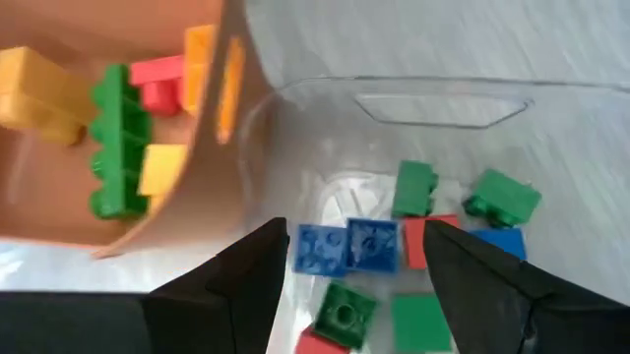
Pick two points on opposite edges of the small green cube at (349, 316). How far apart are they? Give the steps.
True size ≈ 3.0 cm
Opposite edges: (321, 306), (368, 324)
Apparent size = √((368 − 321)² + (324 − 306)²) = 50 px
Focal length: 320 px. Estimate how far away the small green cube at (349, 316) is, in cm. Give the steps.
Depth = focal length × true size / apparent size = 320 × 3.0 / 50 = 19.2 cm
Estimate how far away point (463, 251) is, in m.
0.080
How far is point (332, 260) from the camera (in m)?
0.205
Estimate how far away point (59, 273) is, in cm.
26.5
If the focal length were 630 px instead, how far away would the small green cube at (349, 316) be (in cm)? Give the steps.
Depth = focal length × true size / apparent size = 630 × 3.0 / 50 = 37.8 cm
